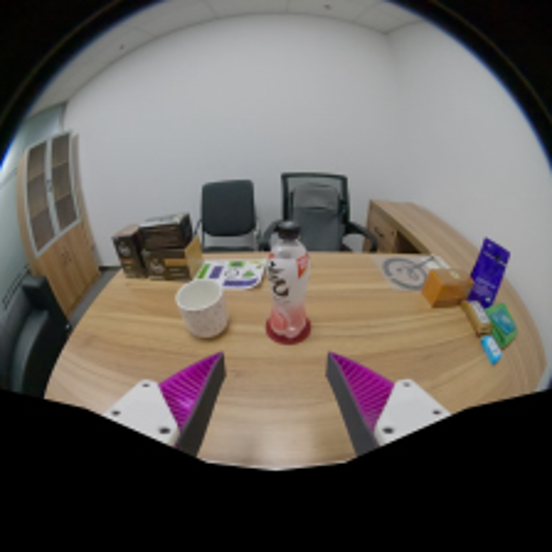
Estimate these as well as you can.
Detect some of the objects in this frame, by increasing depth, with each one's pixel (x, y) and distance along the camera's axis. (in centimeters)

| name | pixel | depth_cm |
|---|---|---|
| pink plastic bottle | [289, 262] | 29.9 |
| orange box | [442, 287] | 39.6 |
| red round coaster | [304, 333] | 39.6 |
| white speckled cup | [203, 306] | 42.9 |
| dark brown box | [168, 230] | 47.4 |
| dark brown box | [129, 242] | 49.7 |
| dark brown box | [161, 264] | 52.6 |
| white printed paper | [402, 272] | 56.9 |
| white printed paper | [232, 274] | 57.5 |
| wooden cabinet | [393, 235] | 101.1 |
| black office chair | [319, 203] | 116.2 |
| black office chair | [227, 205] | 140.5 |

